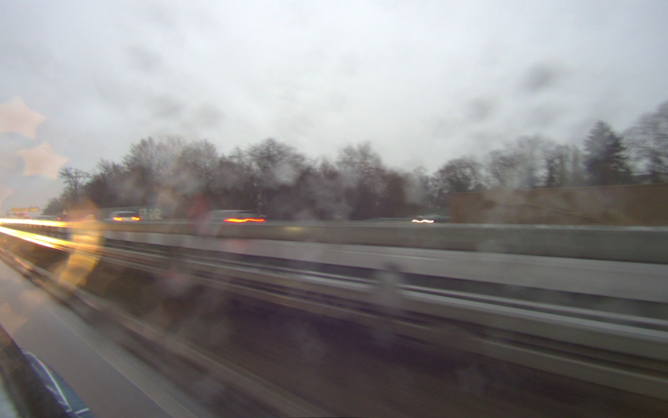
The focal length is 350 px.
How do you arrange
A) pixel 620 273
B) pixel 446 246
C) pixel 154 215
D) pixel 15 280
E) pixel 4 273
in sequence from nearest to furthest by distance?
pixel 620 273 < pixel 446 246 < pixel 15 280 < pixel 4 273 < pixel 154 215

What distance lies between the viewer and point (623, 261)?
1.89m

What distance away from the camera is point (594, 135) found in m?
70.5

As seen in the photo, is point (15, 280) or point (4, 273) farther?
point (4, 273)

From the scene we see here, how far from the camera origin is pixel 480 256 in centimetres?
237

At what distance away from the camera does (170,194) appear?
48828 millimetres

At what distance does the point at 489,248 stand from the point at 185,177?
51.4 m

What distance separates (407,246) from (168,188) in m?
51.9

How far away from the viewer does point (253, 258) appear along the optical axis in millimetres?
10266

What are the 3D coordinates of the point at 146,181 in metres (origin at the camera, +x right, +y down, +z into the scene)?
(-30.02, -4.25, 57.35)

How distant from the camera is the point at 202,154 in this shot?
54.2m

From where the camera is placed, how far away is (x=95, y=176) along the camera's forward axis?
69048 millimetres

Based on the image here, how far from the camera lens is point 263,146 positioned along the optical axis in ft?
195

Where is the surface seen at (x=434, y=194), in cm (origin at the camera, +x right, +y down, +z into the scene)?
(80, -10, 264)

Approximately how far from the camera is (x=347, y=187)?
49.1m

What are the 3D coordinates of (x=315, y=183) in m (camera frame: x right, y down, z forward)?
(-1.85, -3.37, 48.99)

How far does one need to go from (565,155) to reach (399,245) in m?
73.4

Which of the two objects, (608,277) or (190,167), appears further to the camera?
(190,167)

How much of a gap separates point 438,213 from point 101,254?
7.46 meters

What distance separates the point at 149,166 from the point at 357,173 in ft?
113

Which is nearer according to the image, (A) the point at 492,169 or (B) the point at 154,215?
(B) the point at 154,215

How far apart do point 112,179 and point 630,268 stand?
7474 centimetres

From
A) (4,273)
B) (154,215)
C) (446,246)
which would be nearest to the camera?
(446,246)
